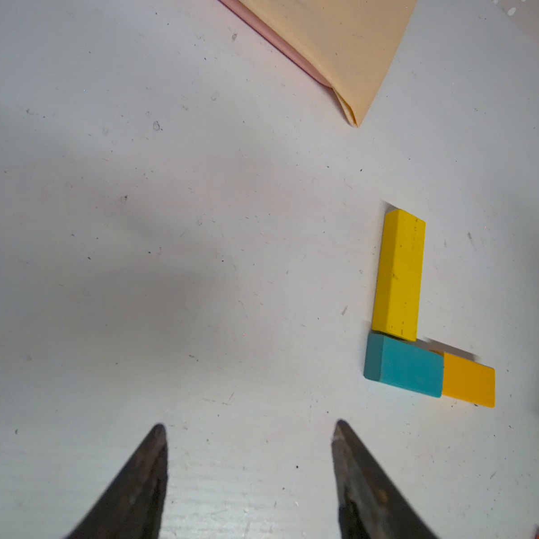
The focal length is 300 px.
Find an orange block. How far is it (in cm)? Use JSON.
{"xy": [469, 378], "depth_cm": 23.3}
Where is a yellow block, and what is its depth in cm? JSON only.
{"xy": [403, 240], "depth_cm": 23.0}
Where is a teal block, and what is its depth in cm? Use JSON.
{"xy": [403, 365], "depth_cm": 20.8}
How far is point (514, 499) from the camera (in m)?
0.251
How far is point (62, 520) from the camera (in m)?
0.137
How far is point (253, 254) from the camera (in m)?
0.195
